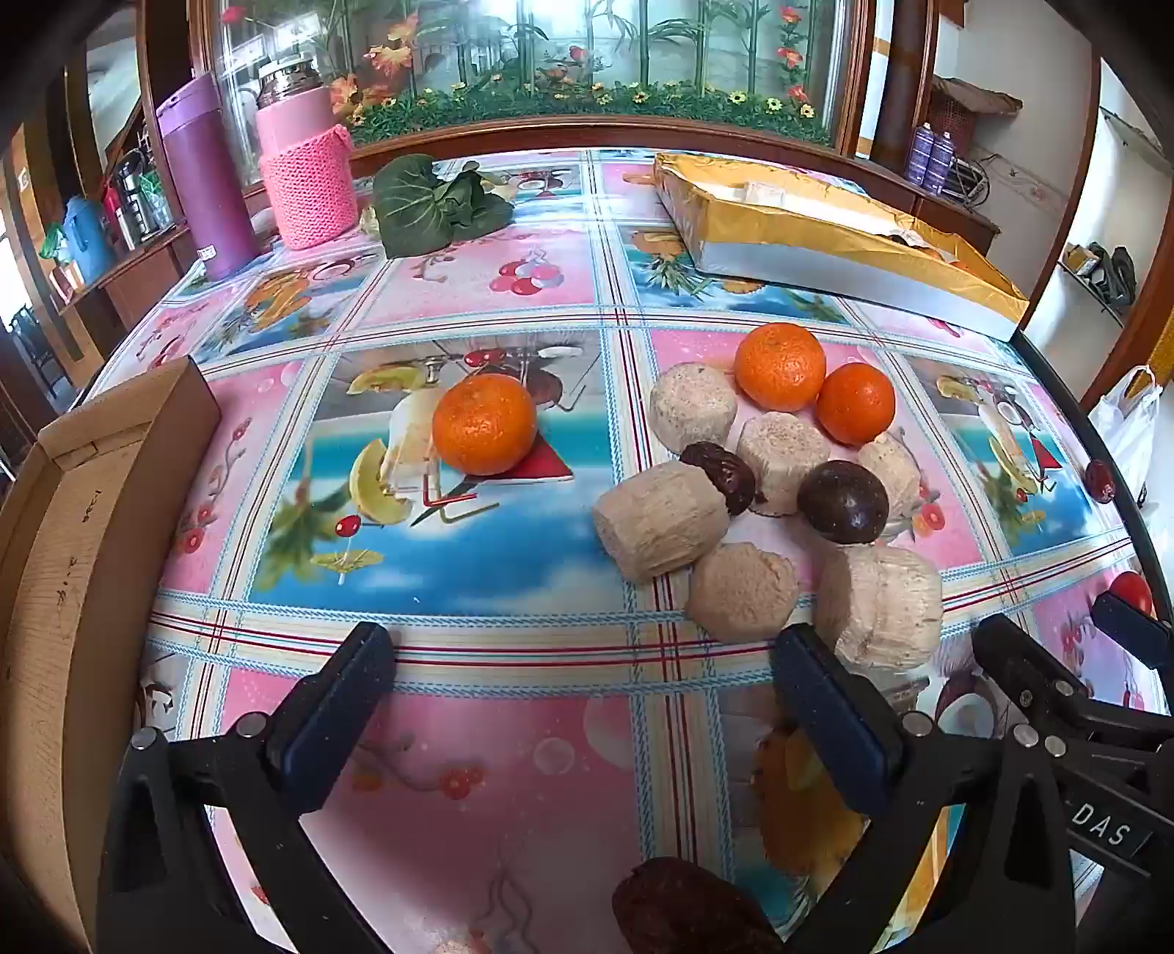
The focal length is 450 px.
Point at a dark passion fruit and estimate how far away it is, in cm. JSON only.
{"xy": [842, 501], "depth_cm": 10.4}
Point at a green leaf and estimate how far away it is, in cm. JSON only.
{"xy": [434, 202], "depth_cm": 25.3}
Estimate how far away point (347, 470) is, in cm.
14.8
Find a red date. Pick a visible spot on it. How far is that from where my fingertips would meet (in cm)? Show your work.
Where the fingertips would meet: at (583, 611), depth ≈ 13.1 cm
Red date: at (721, 475), depth ≈ 12.2 cm
Ahead = object depth - fingertip depth = 12.2 - 13.1 = -0.9 cm
Right of the fingertips ≈ 3.8 cm
Down from the fingertips ≈ -4.0 cm
Straight-line distance = sqrt(ahead^2 + right^2 + down^2) = sqrt((-0.9)^2 + 3.8^2 + (-4.0)^2) = 5.6 cm
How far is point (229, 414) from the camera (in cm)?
17.1
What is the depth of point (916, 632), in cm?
8.4
